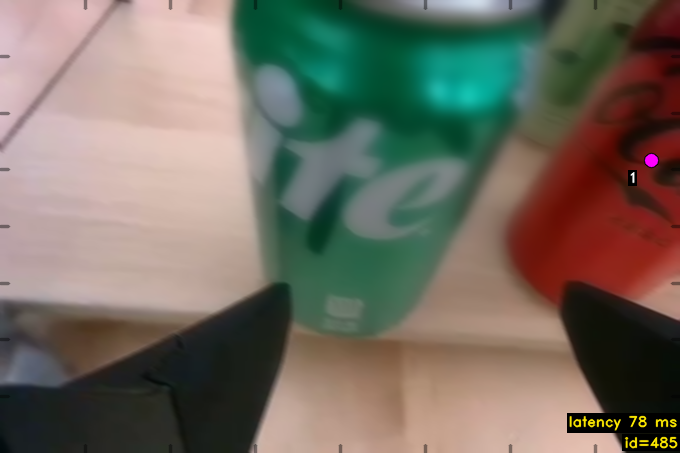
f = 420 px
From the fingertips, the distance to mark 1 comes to 2.9 in.
